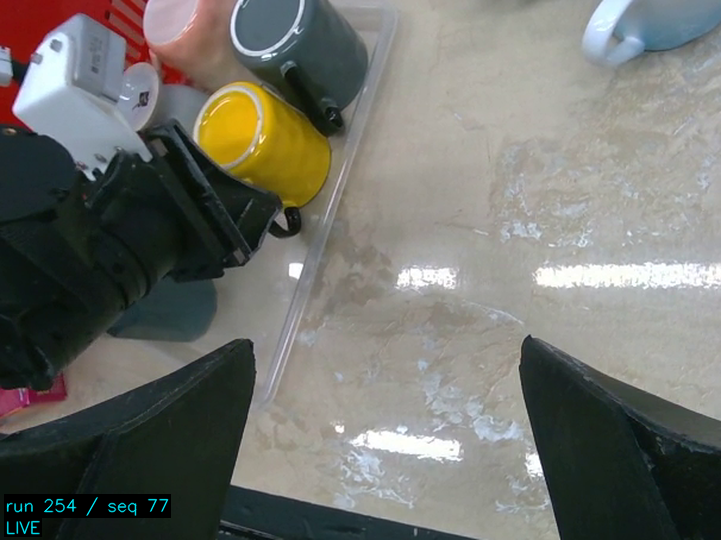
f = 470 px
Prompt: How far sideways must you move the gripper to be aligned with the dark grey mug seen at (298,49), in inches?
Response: left by 3

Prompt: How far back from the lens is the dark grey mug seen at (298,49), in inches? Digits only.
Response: 14

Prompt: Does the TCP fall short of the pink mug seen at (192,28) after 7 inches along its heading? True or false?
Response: true

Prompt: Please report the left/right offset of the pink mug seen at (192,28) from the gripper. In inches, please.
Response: left by 7

